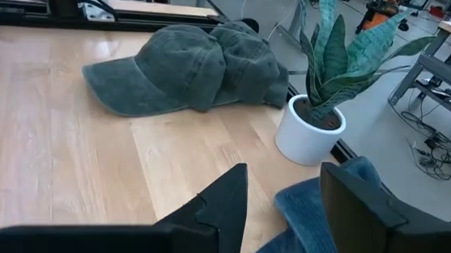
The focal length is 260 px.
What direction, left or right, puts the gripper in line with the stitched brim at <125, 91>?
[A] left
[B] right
A
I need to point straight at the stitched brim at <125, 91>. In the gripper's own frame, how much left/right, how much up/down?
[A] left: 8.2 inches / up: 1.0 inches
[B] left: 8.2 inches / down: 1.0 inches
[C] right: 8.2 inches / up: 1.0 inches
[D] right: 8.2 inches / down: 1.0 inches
B
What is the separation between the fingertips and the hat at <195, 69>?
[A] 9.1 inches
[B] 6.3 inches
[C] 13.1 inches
C
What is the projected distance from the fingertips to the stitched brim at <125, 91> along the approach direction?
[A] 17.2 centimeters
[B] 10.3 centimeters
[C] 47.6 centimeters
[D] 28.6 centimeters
D
